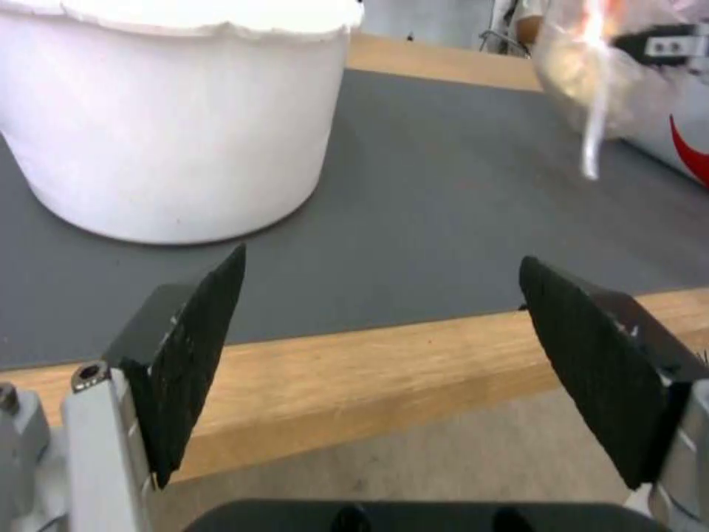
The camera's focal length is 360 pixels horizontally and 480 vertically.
Prompt: Between the point at column 661, row 91 and the bowl @ column 177, row 110, what's closest to the camera? Reply in plain English.
Response: It looks like the bowl @ column 177, row 110 is nearer.

Prompt: Distance of the point at column 662, row 50 from the lens? Measure in m. Reply in plain English.
Response: Maybe 0.25 metres.

Prompt: Measured from the camera, is the point at column 209, row 376 farther than the point at column 41, row 491?
Response: Yes.

